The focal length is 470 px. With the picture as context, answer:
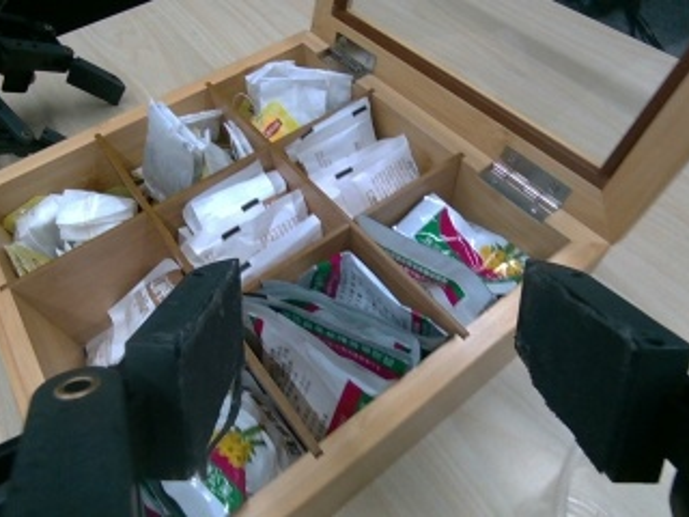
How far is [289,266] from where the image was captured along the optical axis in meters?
0.20

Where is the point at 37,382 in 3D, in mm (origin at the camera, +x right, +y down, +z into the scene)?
(-117, 47, 176)

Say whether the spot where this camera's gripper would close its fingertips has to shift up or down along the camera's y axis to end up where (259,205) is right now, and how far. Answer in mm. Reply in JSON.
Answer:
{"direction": "up", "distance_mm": 33}

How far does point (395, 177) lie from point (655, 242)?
0.17 metres

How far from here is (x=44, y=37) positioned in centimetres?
35.1

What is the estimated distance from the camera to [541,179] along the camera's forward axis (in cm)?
21.8

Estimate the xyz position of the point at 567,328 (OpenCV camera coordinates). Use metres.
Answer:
(0.039, 0.012, 0.082)

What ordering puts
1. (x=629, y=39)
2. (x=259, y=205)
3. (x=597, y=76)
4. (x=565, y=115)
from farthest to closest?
(x=629, y=39) > (x=597, y=76) > (x=565, y=115) > (x=259, y=205)

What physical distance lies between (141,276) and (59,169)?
0.249 ft

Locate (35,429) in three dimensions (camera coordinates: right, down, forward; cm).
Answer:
(-3.7, 2.0, 5.5)

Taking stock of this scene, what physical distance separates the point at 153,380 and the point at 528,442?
211 millimetres

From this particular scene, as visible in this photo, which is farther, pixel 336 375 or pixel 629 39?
pixel 629 39

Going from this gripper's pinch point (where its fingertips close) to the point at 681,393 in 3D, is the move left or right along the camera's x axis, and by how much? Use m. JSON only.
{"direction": "right", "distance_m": 0.041}

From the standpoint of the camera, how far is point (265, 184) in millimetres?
247

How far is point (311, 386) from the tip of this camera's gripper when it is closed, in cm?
9.5

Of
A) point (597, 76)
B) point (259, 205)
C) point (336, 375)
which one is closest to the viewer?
point (336, 375)

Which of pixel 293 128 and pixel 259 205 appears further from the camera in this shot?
pixel 293 128

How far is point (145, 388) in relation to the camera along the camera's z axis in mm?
67

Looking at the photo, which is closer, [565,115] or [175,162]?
[175,162]

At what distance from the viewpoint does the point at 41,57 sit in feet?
1.13

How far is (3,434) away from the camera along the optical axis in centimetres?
23.8

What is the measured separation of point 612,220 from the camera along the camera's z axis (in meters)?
0.20

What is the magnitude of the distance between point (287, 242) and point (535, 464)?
0.514 feet

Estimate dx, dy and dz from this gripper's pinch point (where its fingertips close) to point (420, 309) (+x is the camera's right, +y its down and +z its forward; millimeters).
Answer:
(24, 14, 80)

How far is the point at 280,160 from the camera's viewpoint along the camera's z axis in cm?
24.1

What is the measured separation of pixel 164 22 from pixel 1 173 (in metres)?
0.29
